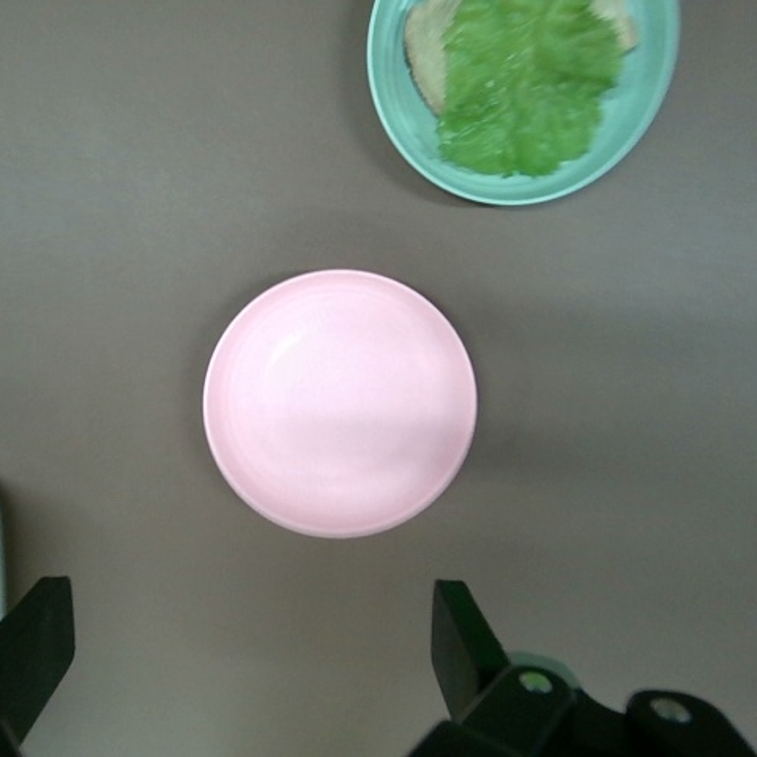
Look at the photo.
Which way and how far, on each of its three axes, should the hand travel to reach the blue plate at x=634, y=101?
A: left 0.242 metres; down 0.231 metres; forward 0.265 metres
B: left 0.242 metres; up 0.231 metres; forward 0.265 metres
C: right 0.242 metres; up 0.231 metres; forward 0.265 metres
D: right 0.242 metres; down 0.231 metres; forward 0.265 metres
-> C
Along the gripper frame's vertical axis, how far is the pink plate at x=339, y=382 from where the gripper points?
A: up 0.038 metres
B: down 0.038 metres
-> A
Sideways distance, fingertips to the pink plate at x=339, y=382?
A: left 0.047 metres
B: right 0.047 metres
-> B
Could you estimate how far the pink plate at x=339, y=382 is from the camera?
A: 0.227 metres
B: 0.467 metres
-> B
